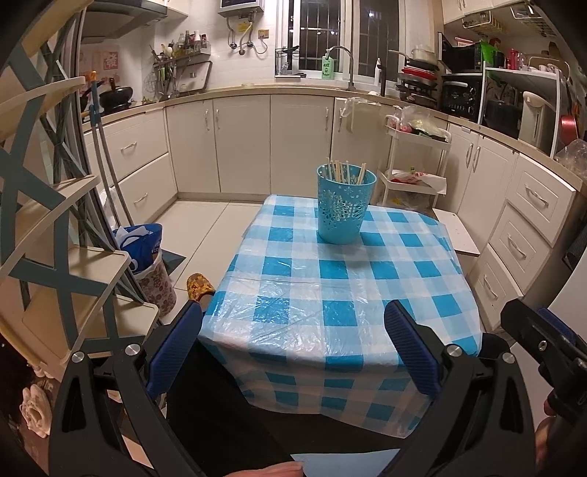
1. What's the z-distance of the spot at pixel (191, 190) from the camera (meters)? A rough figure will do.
1.57 meters.
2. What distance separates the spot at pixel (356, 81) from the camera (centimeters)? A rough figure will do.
147 centimeters.
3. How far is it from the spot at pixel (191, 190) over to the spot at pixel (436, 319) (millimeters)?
1686 millimeters.
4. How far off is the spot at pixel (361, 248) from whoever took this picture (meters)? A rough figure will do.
0.52 meters.
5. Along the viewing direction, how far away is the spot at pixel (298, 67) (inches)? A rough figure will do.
60 inches.
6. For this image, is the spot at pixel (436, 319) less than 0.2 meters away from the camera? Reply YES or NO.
NO.
